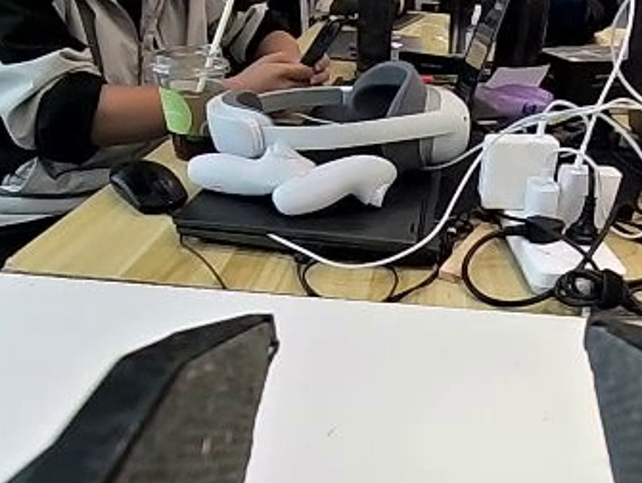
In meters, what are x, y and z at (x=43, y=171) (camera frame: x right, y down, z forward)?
(-0.404, -0.097, 0.987)

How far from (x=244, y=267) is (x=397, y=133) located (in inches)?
8.94

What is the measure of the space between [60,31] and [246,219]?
1.715ft

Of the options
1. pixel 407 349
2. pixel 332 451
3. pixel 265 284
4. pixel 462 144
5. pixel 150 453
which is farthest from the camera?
pixel 462 144

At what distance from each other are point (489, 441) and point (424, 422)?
0.046m

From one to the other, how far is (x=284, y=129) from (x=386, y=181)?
4.58 inches

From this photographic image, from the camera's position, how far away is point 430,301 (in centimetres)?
51.9

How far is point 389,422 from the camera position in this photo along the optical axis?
375mm

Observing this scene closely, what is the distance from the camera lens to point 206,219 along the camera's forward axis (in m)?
0.621

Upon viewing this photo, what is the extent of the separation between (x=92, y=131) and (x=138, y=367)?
3.058 feet

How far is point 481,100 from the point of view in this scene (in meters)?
1.005

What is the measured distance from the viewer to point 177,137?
859 millimetres

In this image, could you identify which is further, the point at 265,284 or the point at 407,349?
the point at 265,284

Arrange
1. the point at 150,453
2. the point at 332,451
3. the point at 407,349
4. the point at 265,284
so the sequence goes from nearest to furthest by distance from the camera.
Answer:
1. the point at 150,453
2. the point at 332,451
3. the point at 407,349
4. the point at 265,284

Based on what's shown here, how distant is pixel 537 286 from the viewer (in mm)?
516

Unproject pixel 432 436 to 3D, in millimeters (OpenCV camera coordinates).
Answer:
(71, 126, 362)

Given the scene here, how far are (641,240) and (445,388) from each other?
364 mm

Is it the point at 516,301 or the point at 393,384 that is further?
the point at 516,301

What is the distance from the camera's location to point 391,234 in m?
0.581

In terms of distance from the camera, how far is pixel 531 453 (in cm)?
34.1

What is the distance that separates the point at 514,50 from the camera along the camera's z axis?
1083 millimetres

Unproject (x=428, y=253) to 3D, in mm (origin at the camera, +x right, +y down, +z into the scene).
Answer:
(105, 11, 568)

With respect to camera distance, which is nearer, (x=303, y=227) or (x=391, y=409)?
(x=391, y=409)
